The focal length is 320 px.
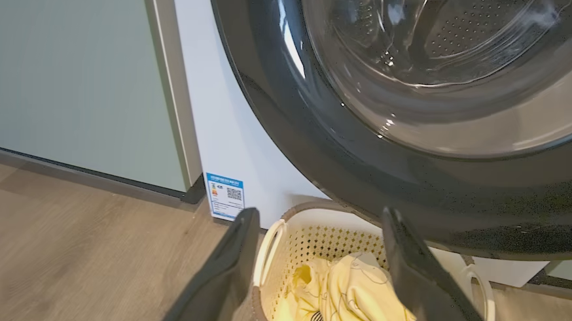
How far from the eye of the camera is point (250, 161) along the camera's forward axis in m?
0.506

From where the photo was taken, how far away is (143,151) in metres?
0.564

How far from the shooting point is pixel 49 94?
536 millimetres

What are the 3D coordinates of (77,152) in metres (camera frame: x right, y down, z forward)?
(-0.377, -0.013, 0.620)

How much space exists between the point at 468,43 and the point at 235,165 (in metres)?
0.362

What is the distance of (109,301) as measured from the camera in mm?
544

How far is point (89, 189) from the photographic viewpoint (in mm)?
741

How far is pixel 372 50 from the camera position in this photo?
0.359 meters

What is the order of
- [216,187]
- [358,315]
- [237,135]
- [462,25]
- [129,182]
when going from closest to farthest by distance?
[462,25]
[358,315]
[237,135]
[216,187]
[129,182]

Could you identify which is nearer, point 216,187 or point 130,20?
point 130,20

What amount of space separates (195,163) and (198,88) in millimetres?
172

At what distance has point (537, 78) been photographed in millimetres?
318

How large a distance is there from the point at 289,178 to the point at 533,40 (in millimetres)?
355

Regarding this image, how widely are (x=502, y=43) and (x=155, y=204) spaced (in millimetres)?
671

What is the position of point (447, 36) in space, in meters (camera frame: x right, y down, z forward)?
(0.173, -0.134, 0.331)

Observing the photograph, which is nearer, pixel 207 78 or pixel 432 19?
pixel 432 19

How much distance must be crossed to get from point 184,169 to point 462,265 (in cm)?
46.7

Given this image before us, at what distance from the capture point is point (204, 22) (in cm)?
38.2

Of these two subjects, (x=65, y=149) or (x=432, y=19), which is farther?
(x=65, y=149)

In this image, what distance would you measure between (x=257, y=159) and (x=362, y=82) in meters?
0.205

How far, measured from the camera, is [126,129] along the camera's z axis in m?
0.538

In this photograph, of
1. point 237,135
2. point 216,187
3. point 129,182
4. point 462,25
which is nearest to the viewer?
point 462,25

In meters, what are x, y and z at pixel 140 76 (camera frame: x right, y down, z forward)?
(-0.197, -0.114, 0.461)
